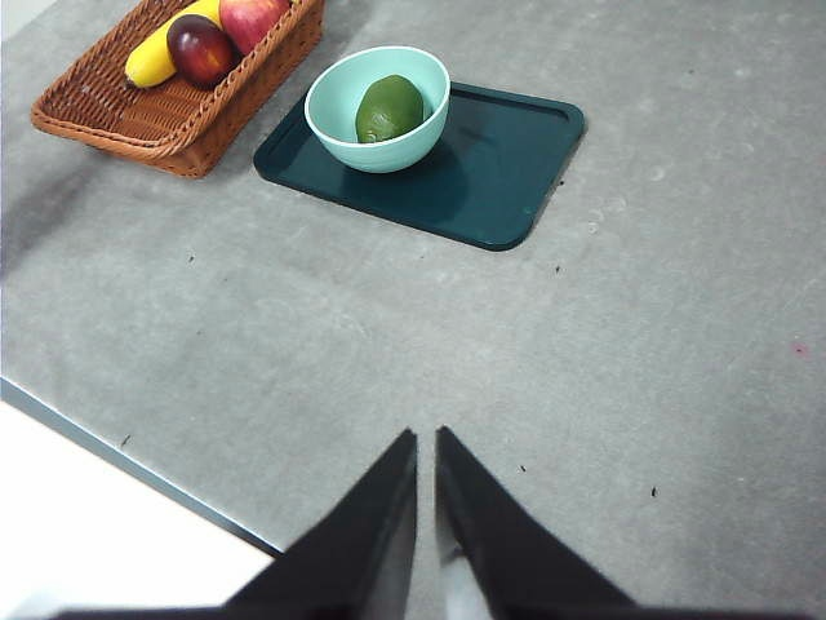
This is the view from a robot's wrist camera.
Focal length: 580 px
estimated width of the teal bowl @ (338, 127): 11 cm
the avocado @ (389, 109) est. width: 5 cm
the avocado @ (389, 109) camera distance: 45 cm
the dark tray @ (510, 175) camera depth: 48 cm
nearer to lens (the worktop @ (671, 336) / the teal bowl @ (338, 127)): the worktop
